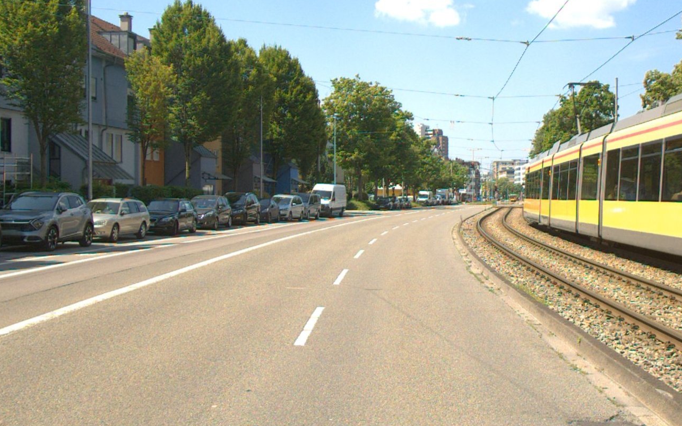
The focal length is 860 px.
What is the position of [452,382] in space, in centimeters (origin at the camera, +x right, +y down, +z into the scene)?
(93, 135, 712)

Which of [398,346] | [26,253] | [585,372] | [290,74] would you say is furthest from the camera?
[290,74]

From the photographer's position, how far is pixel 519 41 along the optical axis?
24565mm

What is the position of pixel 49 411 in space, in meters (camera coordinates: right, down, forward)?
(-2.03, 1.32, 6.20)

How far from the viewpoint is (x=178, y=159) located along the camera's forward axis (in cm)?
5859

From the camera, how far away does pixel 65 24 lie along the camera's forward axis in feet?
115

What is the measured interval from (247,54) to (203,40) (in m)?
10.6

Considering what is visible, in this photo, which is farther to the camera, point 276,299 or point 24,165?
point 24,165

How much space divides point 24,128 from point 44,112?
733 centimetres

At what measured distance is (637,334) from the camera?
9472 millimetres

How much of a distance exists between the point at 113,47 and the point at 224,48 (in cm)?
696

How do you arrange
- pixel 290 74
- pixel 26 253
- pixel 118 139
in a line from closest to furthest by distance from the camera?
pixel 26 253
pixel 118 139
pixel 290 74

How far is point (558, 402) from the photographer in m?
6.55

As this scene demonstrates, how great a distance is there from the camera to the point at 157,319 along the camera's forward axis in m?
10.5

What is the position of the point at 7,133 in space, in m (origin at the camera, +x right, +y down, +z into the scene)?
(-15.09, -3.46, 40.26)

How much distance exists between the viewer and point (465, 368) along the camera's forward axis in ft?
25.4

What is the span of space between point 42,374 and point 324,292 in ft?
21.4

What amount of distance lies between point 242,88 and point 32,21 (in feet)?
70.9

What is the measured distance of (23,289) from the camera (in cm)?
1411

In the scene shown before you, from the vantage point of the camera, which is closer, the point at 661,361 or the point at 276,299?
the point at 661,361

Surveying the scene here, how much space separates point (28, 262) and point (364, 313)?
40.6 feet

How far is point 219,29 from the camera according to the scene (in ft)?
182
